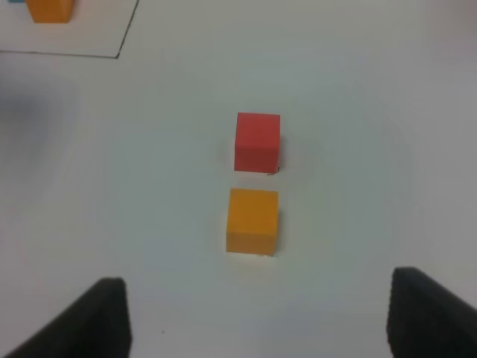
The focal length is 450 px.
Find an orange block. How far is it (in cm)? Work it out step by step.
Location: (252, 223)
Edge pixels: (250, 253), (255, 190)
Size in the image = √((255 - 250)² + (253 - 190)²) = 63 px
Physical size ≈ 5.4 cm
Distance = focal length · physical size / size in the image = 450 · 5.4 / 63 = 38.6 cm
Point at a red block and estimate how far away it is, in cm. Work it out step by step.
Location: (257, 136)
Edge pixels: (255, 172), (259, 114)
Size in the image = √((259 - 255)² + (172 - 114)²) = 58 px
Physical size ≈ 5.5 cm
Distance = focal length · physical size / size in the image = 450 · 5.5 / 58 = 42.7 cm
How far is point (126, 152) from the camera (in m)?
0.450
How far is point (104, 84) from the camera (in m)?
0.500
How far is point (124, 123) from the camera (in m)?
0.471
